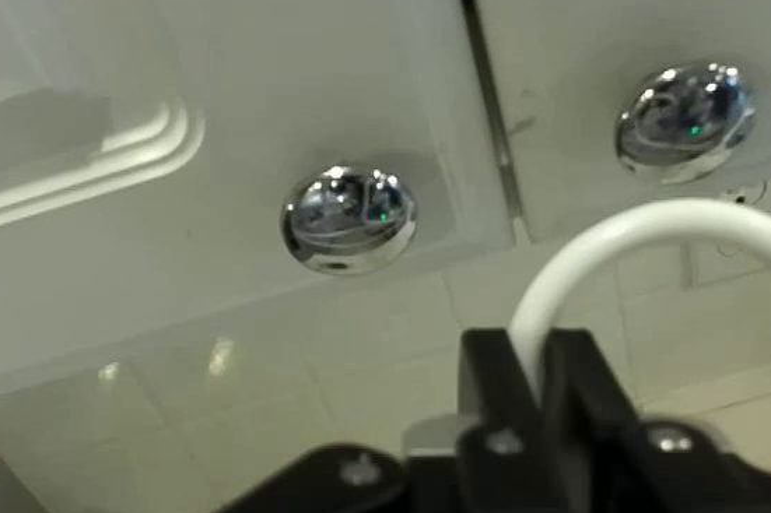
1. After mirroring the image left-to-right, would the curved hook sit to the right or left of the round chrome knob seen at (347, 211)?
Left
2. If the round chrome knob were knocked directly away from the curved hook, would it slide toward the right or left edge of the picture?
Left
